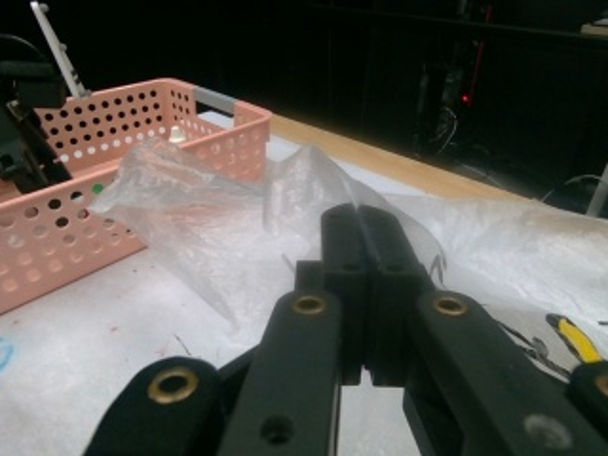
> Could you estimate how far the spot at <399, 363> is from the camera?
[a] 23.6cm [b] 8.0cm [c] 16.4cm [d] 11.5cm
[b]
> What's the 3D distance the spot at <373, 342> to the spot at <137, 242>?
[a] 31.0cm [b] 17.1cm
[a]
> Relative to the camera, is the spot at <137, 242> nearer than the spot at <33, 240>?
[a] Yes [b] No
[b]
> The spot at <341, 59> — depth?
[a] 145.8cm [b] 255.0cm
[a]
> Depth reading at the spot at <373, 342>?
[a] 66.2cm [b] 32.8cm [c] 8.0cm [d] 16.2cm
[c]
> Seen from the camera, which is farther off, the spot at <75, 173> or the spot at <2, 342>?
[a] the spot at <75, 173> [b] the spot at <2, 342>
[a]
